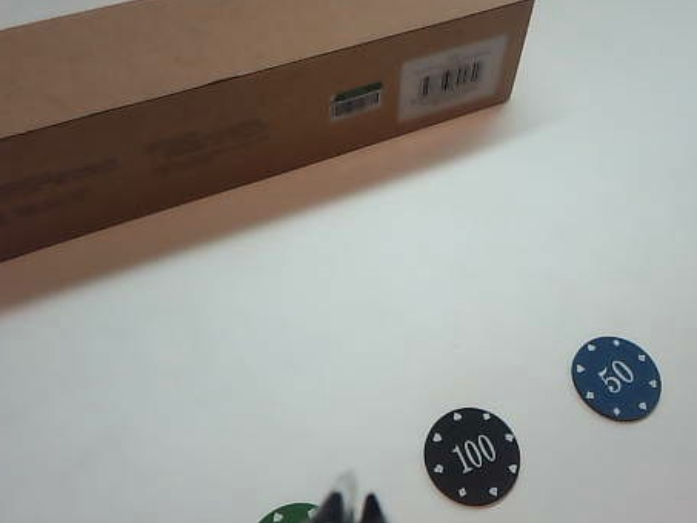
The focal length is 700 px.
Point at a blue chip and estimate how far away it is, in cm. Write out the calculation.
Location: (614, 376)
Edge pixels: (584, 346), (650, 412)
Apparent size = sqrt((650 - 584)**2 + (412 - 346)**2) = 93 px
Physical size ~ 3.8 cm
Depth = focal length * physical size / apparent size = 700 * 3.8 / 93 = 28.6 cm
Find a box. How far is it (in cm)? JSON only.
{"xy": [68, 126], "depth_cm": 27.4}
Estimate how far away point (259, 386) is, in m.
0.288
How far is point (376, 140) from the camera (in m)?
0.367
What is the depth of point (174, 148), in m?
0.307
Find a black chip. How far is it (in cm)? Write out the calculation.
Location: (471, 448)
Edge pixels: (472, 408), (472, 505)
Apparent size = 505 - 408 = 97 px
Physical size ~ 3.8 cm
Depth = focal length * physical size / apparent size = 700 * 3.8 / 97 = 27.4 cm
